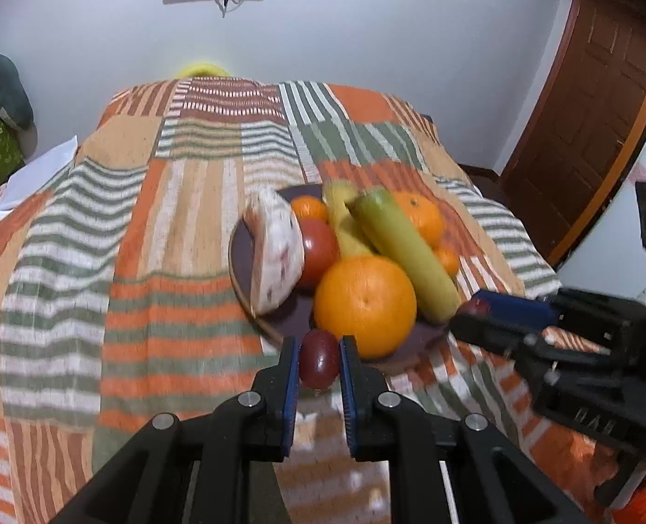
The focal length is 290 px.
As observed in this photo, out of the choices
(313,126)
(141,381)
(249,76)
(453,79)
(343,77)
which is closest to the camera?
(141,381)

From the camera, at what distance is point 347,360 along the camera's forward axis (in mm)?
99

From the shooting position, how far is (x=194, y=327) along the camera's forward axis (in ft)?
0.56

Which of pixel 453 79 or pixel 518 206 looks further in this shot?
pixel 518 206

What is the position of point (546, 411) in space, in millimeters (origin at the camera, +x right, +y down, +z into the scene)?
(83, 54, 69)

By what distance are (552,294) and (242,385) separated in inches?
8.08

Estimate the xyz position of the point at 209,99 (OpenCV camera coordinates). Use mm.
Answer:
(-189, -274, 394)

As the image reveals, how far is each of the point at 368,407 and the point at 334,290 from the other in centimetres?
8.8

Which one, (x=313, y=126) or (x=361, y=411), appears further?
(x=313, y=126)

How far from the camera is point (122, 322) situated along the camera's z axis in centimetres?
15.9

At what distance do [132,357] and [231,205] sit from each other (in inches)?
6.52

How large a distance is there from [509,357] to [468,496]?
86mm

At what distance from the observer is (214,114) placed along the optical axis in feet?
1.24

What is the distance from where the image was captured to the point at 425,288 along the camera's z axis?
0.19 meters

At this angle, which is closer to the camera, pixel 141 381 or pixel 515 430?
pixel 141 381

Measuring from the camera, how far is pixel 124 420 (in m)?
0.12

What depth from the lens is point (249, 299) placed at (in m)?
0.18

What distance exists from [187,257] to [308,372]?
14.9cm

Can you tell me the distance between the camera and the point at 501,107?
1.46 meters

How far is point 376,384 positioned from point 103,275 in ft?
0.67

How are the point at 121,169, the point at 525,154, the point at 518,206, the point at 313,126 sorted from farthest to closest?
the point at 518,206 > the point at 525,154 > the point at 313,126 > the point at 121,169

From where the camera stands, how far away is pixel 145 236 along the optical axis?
0.20 meters

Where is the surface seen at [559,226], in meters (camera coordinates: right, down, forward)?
(1.578, -0.254, 1.403)
